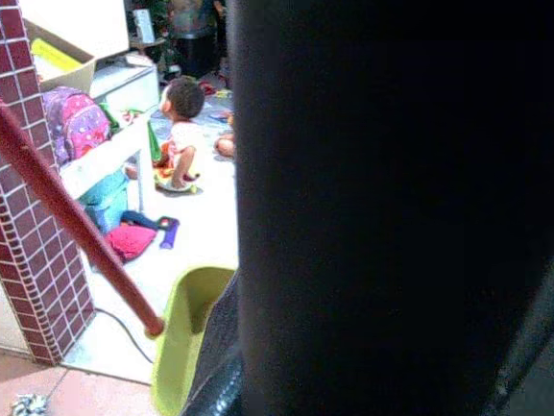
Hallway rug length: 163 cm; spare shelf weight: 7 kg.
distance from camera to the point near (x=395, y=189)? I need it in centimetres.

5.9 cm.

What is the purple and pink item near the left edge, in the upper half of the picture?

A backpack

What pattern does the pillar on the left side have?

It is covered in small dark red tiles separated by pale grout lines.

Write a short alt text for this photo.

A view past a large dark object into a bright, cluttered room where a small child is squatting on the floor.

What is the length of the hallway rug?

163 cm

